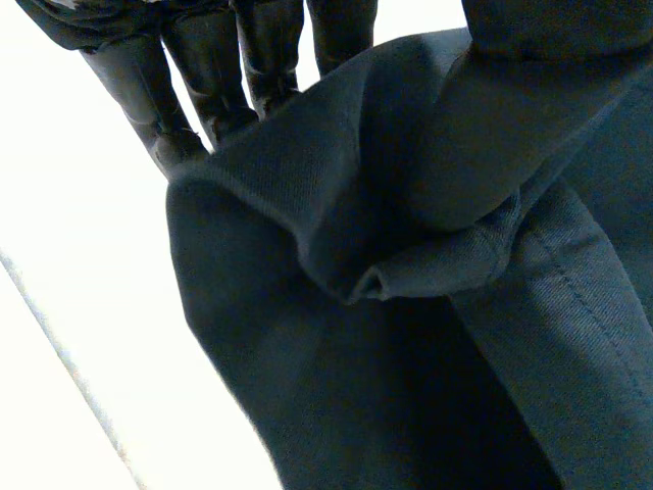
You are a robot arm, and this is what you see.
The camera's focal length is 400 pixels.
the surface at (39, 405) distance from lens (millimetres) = 621
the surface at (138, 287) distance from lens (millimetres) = 656
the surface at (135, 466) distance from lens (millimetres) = 621
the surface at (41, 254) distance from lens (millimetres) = 664
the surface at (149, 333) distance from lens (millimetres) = 648
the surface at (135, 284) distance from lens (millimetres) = 656
